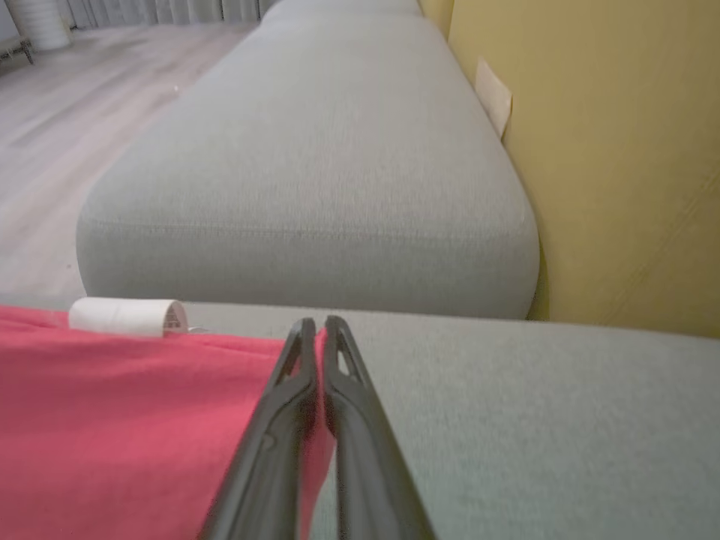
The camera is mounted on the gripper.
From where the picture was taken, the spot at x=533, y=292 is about 17.5 in away.
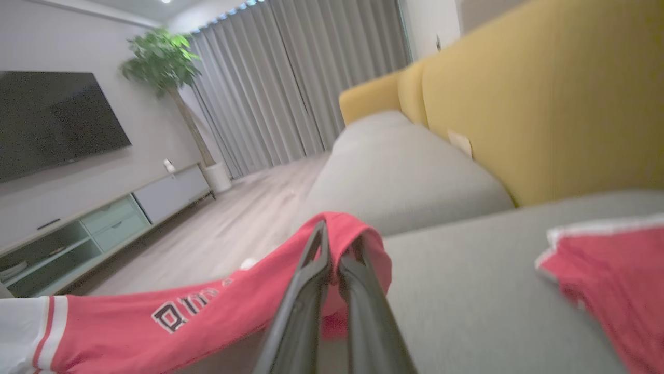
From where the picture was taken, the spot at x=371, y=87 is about 104.1 in away.
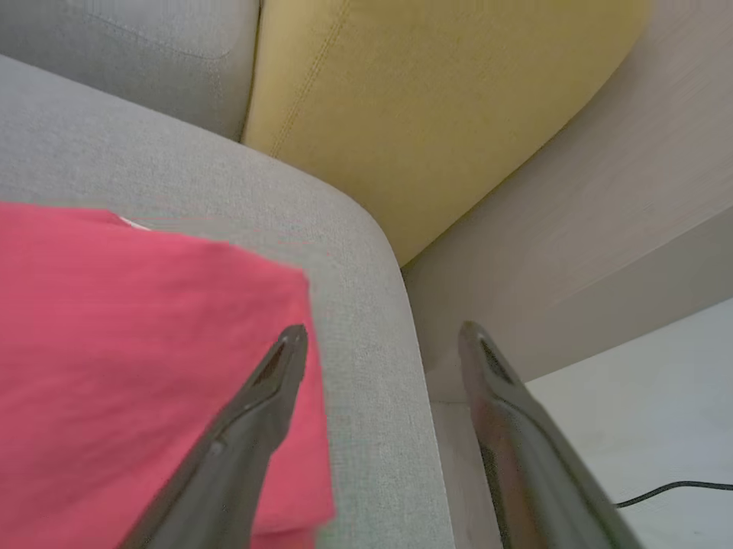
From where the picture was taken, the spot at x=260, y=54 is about 18.9 in away.
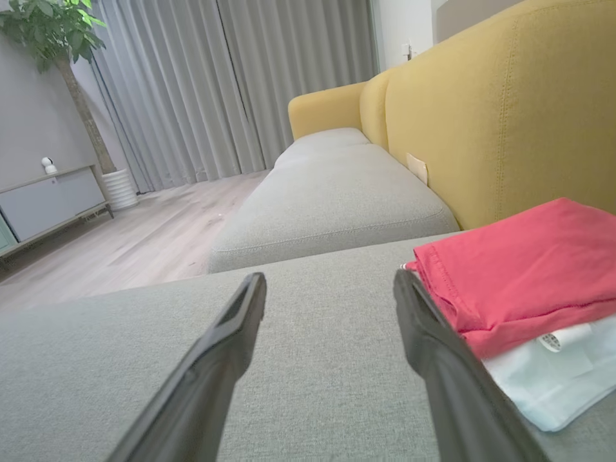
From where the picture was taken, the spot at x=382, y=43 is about 117.5 in away.
